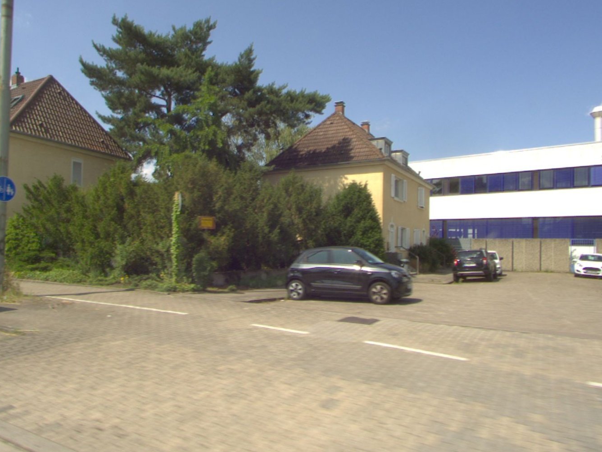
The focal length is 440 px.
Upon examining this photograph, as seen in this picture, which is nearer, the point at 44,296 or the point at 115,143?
the point at 44,296

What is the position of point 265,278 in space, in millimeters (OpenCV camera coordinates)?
(-1370, 1951, 16917)

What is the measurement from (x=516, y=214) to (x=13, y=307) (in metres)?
41.4

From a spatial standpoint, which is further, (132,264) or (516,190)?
(516,190)

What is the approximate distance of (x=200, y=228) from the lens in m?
13.9

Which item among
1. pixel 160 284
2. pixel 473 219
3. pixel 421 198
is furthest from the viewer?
pixel 473 219

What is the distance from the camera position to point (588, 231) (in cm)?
3869

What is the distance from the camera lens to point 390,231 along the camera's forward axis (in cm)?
2670

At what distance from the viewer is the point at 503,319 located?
9759mm

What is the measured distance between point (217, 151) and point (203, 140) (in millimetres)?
1294

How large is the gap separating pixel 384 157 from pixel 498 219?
20.4 meters

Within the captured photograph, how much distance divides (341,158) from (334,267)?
15616mm

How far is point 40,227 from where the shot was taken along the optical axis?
1675 cm

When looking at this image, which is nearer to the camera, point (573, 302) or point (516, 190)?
point (573, 302)

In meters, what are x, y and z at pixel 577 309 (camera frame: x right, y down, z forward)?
(6.95, 2.05, 12.07)

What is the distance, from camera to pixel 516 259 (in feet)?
118

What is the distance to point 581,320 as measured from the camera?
10.1m

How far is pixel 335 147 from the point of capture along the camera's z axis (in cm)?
2825

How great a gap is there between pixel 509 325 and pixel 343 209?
14.7m

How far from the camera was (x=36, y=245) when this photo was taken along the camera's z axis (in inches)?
631

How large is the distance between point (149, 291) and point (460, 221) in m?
37.9

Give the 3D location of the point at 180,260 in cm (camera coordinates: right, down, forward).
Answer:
(-342, 94, 1219)

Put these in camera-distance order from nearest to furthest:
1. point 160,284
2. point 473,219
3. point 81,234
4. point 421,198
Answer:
point 160,284, point 81,234, point 421,198, point 473,219
